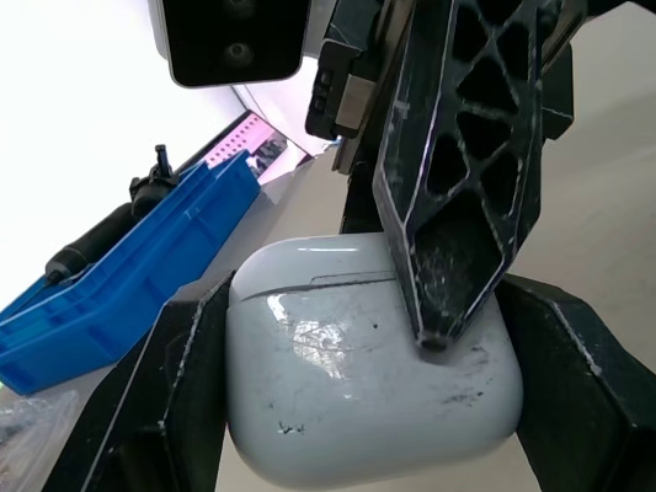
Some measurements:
Tell me if the surface at (14, 349) is beyond 100 cm from the camera. Reply YES or NO.
=> NO
Does the surface at (139, 301) or the case near (363, 385) sit farther from the camera?
=> The surface at (139, 301)
which is nearer, the surface at (44, 411) or the surface at (425, 95)
=> The surface at (425, 95)
How far is the surface at (56, 313) from where the picture was taken?
=> 41.7 cm
Measure the straight-line distance from the case near (363, 385) to the surface at (56, 313).
=> 42.3 cm
